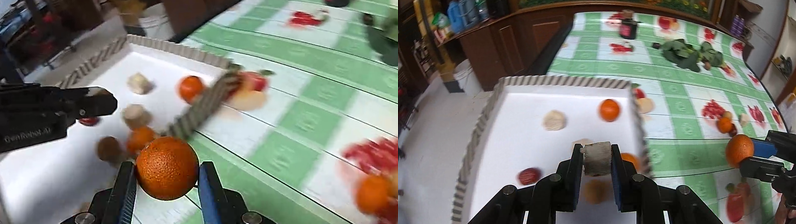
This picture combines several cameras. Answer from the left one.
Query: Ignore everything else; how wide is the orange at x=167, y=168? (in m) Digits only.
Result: 0.030
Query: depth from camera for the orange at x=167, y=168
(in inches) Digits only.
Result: 4.4
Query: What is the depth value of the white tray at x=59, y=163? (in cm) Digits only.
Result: 30.4
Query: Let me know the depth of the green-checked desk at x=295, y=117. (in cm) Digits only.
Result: 23.4
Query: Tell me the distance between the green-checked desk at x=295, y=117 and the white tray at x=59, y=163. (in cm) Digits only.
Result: 27.7
